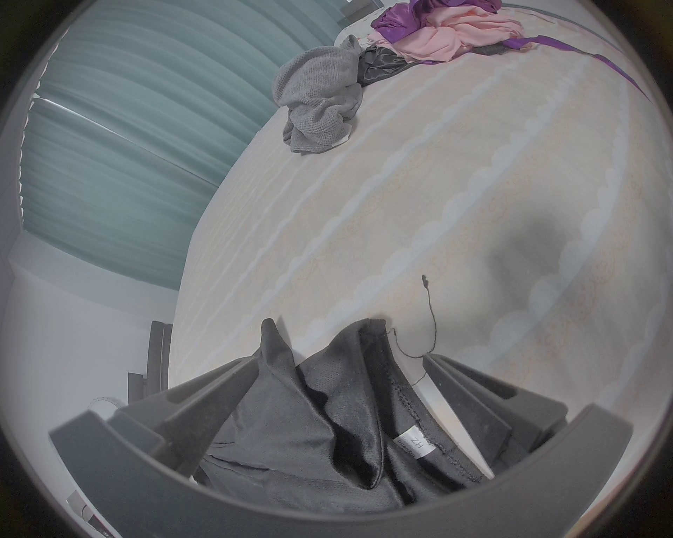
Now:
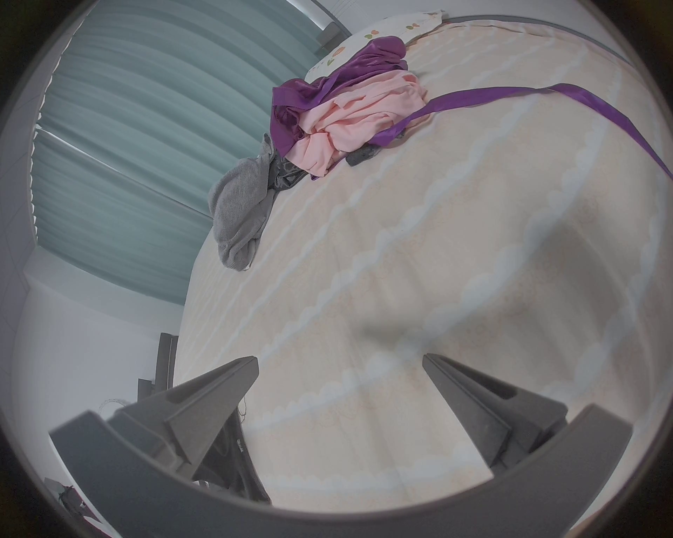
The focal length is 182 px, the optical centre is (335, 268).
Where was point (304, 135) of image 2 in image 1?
[431, 25]
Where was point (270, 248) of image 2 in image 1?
[396, 106]
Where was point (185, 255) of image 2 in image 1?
[182, 232]
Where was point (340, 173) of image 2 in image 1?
[475, 57]
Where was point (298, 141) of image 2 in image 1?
[426, 27]
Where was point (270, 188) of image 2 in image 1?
[357, 81]
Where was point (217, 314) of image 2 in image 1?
[263, 231]
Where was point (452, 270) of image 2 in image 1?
out of view
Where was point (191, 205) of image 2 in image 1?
[194, 172]
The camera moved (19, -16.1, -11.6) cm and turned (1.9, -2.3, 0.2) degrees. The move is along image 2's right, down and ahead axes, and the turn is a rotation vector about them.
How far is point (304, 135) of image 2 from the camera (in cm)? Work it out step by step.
Match in image 1: (431, 25)
Lens distortion: too large to triangulate
Depth by eye ~ 22.7 cm
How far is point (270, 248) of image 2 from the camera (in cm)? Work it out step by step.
Match in image 1: (396, 106)
Lens distortion: too large to triangulate
Depth by eye ~ 29.2 cm
